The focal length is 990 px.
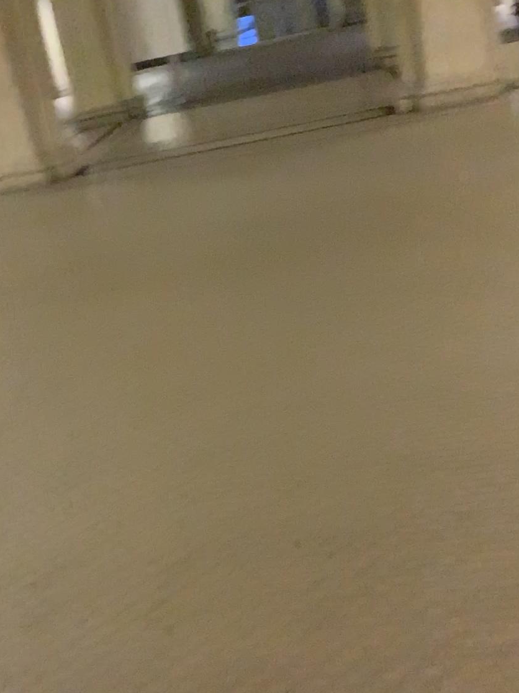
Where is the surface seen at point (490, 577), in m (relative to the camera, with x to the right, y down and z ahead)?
(0.53, 0.53, 2.36)

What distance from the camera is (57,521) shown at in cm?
302

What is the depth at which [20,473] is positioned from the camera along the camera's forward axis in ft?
11.1

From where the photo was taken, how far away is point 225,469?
315 centimetres

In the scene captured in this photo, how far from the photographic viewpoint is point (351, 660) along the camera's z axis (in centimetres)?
217

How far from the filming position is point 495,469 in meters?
2.82

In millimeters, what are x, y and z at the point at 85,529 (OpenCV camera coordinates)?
(-515, 542, 2933)

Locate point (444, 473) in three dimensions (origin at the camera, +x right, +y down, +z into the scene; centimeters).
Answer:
(52, 36, 286)

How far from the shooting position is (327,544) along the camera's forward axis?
2623 millimetres

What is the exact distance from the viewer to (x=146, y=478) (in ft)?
10.4

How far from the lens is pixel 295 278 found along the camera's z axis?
15.8 ft

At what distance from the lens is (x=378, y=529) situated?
2.64 meters
